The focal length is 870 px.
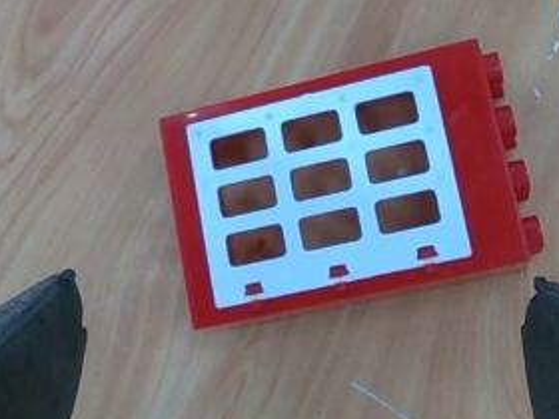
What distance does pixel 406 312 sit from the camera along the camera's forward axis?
0.865 feet

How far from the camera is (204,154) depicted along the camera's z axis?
0.252m

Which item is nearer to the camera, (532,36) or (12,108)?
(532,36)

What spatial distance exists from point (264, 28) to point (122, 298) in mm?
101

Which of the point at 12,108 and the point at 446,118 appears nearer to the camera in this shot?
the point at 446,118

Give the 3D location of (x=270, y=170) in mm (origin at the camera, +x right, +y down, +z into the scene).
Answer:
(-2, -11, 246)

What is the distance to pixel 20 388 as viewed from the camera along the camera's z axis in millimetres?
116

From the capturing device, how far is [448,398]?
25.7 cm

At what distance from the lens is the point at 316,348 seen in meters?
0.270

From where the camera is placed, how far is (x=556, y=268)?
0.832 ft

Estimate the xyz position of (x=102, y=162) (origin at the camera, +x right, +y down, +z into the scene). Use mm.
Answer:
(-60, -16, 297)

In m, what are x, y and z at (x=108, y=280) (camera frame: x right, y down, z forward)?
(-0.057, 0.024, 0.291)

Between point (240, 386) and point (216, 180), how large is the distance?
0.226 ft

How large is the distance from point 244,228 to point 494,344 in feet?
0.270

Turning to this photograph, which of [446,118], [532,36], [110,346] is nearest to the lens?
[446,118]

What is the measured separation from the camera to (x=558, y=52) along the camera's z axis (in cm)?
26.2

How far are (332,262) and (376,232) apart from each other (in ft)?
0.048

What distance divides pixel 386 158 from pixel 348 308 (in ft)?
0.180

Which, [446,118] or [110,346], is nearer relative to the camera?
[446,118]

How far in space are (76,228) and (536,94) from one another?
6.19 inches

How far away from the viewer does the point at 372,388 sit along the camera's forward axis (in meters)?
0.264

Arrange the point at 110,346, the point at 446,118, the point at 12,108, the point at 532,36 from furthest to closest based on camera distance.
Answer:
the point at 12,108 > the point at 110,346 > the point at 532,36 > the point at 446,118

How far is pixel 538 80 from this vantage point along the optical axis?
262mm
